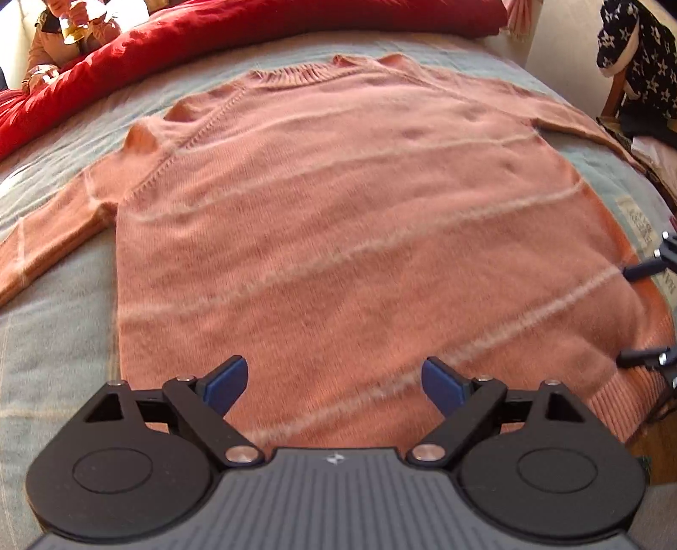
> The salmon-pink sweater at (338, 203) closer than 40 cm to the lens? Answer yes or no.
yes
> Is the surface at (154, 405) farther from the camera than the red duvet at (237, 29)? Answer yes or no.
no
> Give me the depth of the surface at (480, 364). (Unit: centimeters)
The surface at (480, 364) lies at roughly 15.7 cm from the camera.
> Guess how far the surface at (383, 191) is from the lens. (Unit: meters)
The distance from the camera to the surface at (383, 191) is 0.212 m.
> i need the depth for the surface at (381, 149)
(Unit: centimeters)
The surface at (381, 149) is at a depth of 23.5 cm.
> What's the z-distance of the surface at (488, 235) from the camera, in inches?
The surface at (488, 235) sits 7.9 in from the camera.
